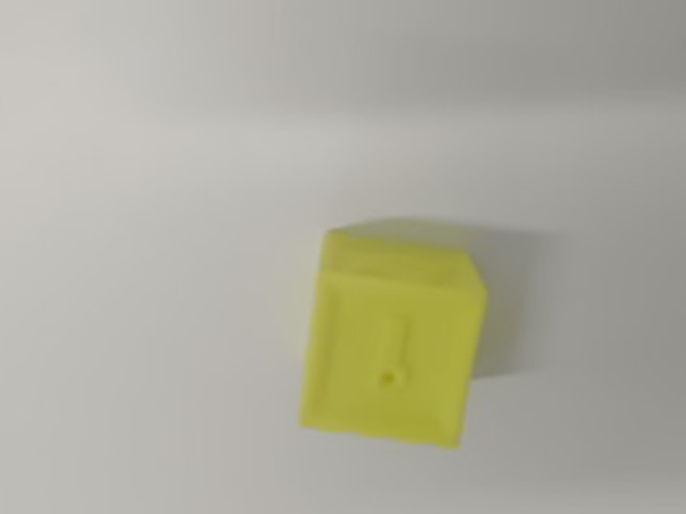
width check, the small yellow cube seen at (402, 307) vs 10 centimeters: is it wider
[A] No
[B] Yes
A
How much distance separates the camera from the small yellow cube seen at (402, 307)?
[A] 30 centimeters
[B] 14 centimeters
A
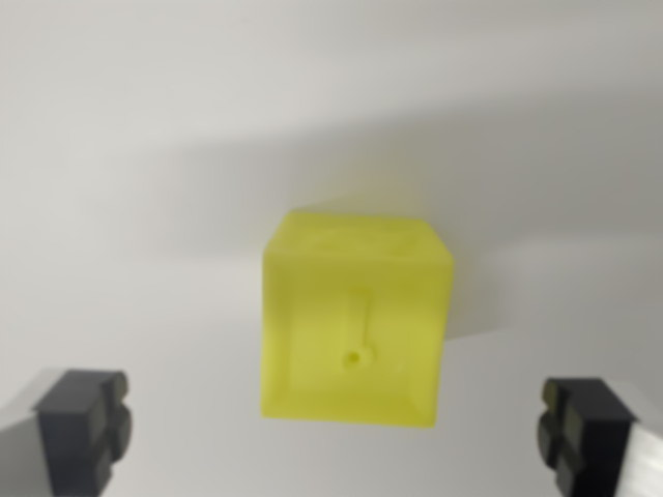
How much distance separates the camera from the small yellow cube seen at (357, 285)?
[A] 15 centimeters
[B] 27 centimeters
A
